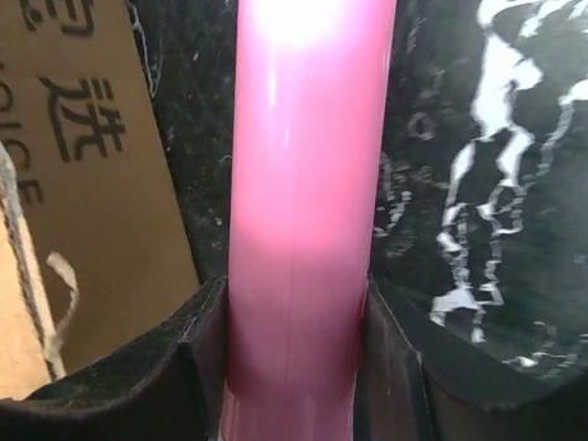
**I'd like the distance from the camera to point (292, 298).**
approximately 11.9 centimeters

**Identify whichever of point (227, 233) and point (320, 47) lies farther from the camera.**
point (227, 233)

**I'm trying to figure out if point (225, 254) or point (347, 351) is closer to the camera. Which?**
point (347, 351)

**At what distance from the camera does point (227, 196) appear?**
approximately 22.4 centimeters

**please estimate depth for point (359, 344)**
approximately 13.4 centimeters

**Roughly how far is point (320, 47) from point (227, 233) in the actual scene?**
approximately 13.1 centimeters

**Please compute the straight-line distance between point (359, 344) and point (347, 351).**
approximately 0.6 centimeters

